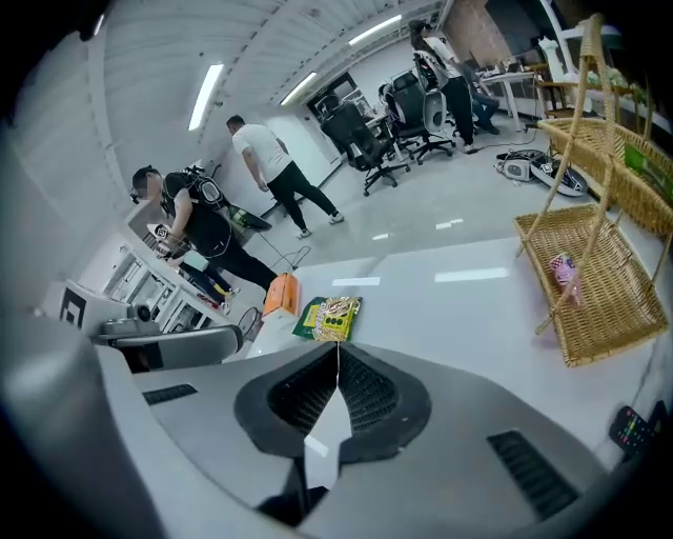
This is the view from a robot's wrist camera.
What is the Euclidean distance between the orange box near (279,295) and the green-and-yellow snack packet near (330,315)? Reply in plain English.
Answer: Somewhere around 17.3 centimeters.
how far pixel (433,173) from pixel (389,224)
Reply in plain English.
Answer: My estimate is 85.3 centimeters.
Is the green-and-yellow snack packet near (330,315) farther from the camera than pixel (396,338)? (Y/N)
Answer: Y.
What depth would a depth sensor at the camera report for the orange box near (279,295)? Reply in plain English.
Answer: Depth: 43.6 centimeters.
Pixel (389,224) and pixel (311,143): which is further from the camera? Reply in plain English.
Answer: Pixel (311,143) is further.
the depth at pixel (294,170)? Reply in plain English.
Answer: 150.1 centimeters or so.
